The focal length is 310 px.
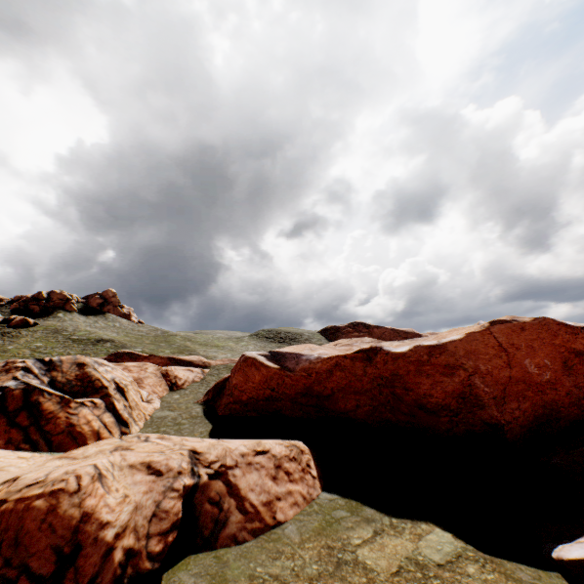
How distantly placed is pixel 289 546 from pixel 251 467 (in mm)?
3843

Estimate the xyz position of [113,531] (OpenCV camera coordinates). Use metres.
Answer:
(-5.84, 7.90, 9.94)

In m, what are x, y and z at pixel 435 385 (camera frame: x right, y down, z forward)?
(10.19, 6.76, 22.33)

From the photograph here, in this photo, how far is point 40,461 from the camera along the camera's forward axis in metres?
14.8

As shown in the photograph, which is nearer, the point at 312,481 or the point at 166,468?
the point at 166,468

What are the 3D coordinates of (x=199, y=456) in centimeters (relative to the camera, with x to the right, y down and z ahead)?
(-445, 801, 1480)

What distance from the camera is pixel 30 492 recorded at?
1020 cm

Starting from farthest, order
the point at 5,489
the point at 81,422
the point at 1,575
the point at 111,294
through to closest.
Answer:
the point at 111,294 → the point at 81,422 → the point at 5,489 → the point at 1,575

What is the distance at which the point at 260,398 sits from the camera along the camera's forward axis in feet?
87.3

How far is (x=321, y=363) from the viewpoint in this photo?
24466 millimetres

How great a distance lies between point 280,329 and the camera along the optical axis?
78.1 m

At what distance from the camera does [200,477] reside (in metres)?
13.6

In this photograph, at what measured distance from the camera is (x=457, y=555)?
1254 centimetres

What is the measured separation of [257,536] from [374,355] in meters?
14.3

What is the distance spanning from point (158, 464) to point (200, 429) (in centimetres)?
1204

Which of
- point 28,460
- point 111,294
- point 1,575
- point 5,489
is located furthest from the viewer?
point 111,294

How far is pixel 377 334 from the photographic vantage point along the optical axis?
69.3 metres

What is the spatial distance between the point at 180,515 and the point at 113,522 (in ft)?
8.21

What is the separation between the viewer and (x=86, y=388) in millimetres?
21967

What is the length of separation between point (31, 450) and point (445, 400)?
26.1m

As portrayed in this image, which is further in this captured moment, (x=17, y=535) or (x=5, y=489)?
(x=5, y=489)

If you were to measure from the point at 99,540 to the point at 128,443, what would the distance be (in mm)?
5915

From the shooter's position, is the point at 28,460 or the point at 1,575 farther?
the point at 28,460
